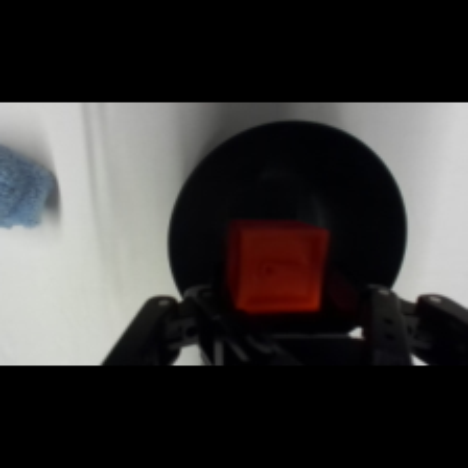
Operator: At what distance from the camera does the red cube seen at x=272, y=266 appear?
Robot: around 5.1 inches
